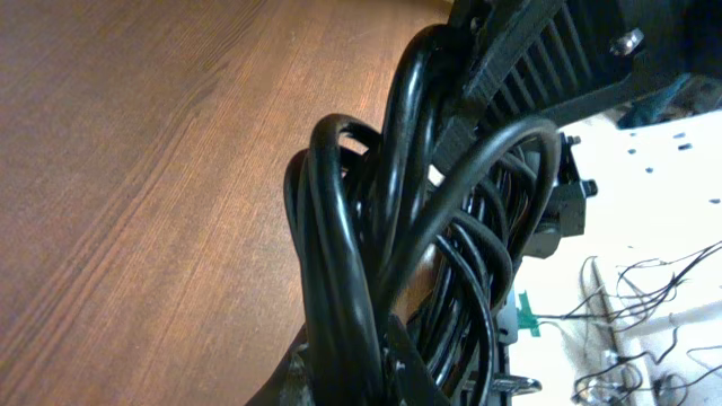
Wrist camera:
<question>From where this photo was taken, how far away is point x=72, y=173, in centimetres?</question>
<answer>Roughly 35.4 centimetres.</answer>
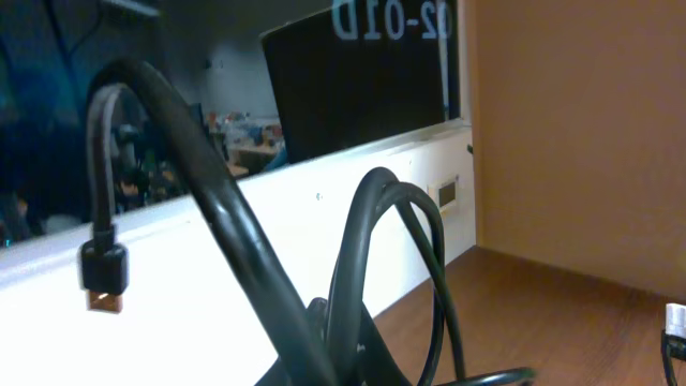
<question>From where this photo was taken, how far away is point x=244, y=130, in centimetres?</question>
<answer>Roughly 68.6 centimetres.</answer>
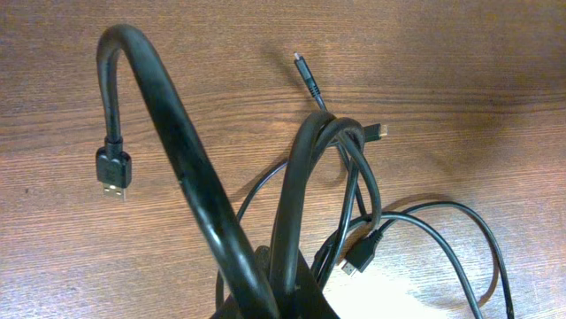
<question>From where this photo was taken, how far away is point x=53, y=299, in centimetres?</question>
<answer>Roughly 23.7 centimetres.</answer>
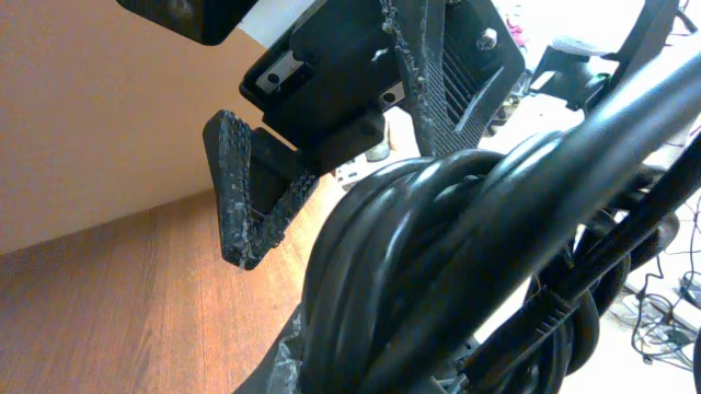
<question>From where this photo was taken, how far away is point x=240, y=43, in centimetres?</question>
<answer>Roughly 69.7 centimetres.</answer>
